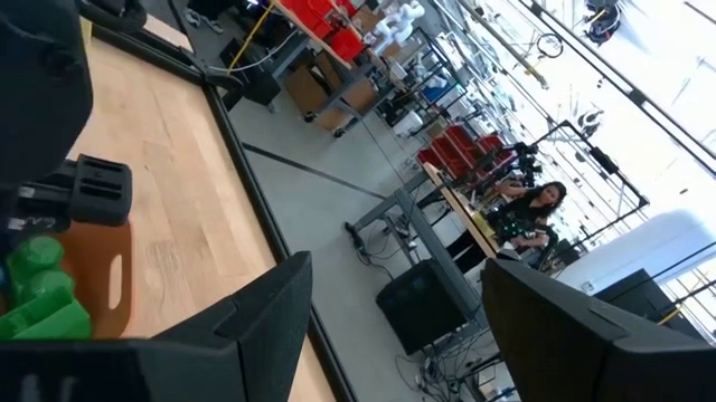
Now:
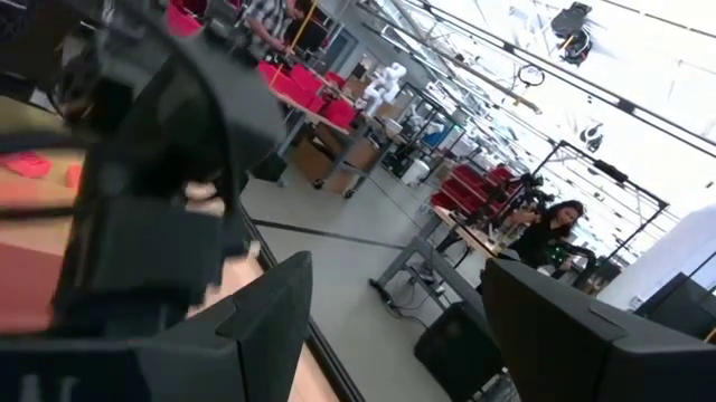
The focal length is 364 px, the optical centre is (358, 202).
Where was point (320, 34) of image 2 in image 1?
out of view
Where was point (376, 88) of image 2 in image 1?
[389, 25]
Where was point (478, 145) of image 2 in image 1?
[475, 109]
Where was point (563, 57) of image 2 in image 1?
[587, 33]
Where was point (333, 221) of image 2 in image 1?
[319, 158]
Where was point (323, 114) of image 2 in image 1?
[328, 42]
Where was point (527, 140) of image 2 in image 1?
[525, 113]
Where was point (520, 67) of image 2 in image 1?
[540, 35]
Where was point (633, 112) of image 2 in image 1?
[642, 105]
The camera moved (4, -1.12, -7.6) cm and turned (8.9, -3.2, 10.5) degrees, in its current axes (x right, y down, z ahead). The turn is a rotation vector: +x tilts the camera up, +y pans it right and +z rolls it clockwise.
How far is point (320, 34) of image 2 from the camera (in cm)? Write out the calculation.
Same point in image 1: out of view, so can't triangulate
Estimated depth ~ 427.8 cm
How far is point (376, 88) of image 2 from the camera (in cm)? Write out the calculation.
Same point in image 1: (389, 25)
Lens distortion: small
With the camera's turn undone = (389, 25) rotated by (-8.9, 3.2, -10.5) degrees = (381, 85)
Shift in x = 381 - 376 = 5 px, too small to triangulate
Estimated depth ~ 362.5 cm
